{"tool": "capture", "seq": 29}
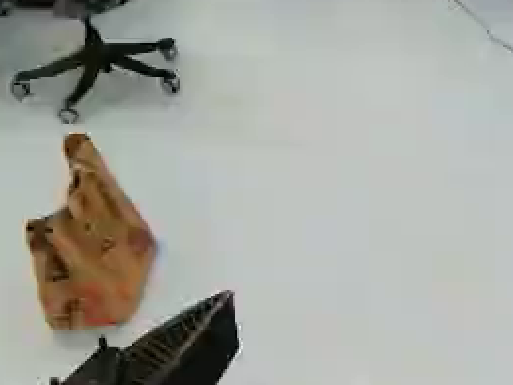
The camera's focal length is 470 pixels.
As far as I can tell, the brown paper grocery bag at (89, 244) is 1.28 m from the camera.
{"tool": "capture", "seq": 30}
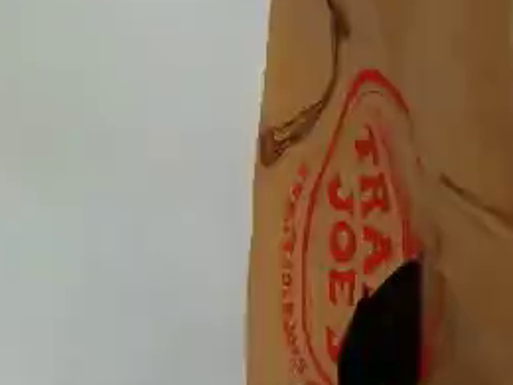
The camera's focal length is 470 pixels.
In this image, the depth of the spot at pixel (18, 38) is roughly 1.03 m.
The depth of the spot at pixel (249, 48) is 0.89 m.
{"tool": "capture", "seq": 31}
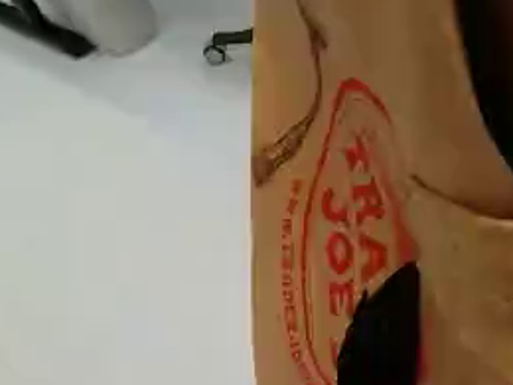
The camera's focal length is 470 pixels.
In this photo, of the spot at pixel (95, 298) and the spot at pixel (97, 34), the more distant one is the spot at pixel (97, 34).
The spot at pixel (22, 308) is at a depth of 1.25 m.
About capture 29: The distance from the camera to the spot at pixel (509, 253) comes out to 1.20 m.
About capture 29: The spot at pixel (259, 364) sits 1.14 m from the camera.
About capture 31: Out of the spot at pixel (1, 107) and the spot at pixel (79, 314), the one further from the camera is the spot at pixel (1, 107).
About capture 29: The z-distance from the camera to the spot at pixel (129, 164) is 1.90 m.
